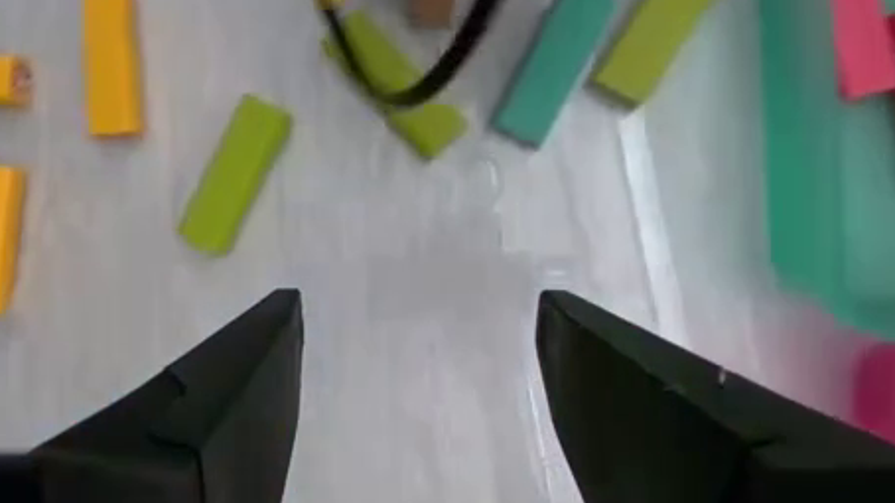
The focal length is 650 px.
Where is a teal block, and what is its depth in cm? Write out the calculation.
Location: (578, 16)
Endpoints: (530, 48), (581, 74)
Size in the image = √((581 − 530)² + (74 − 48)²) = 57 px
Actual size ≈ 2.5 cm
Distance = focal length × actual size ÷ size in the image = 650 × 2.5 ÷ 57 = 28.5 cm
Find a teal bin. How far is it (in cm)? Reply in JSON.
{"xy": [880, 243], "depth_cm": 26.8}
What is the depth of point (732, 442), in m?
0.06
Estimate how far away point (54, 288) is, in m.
0.34
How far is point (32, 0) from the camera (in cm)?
34.3
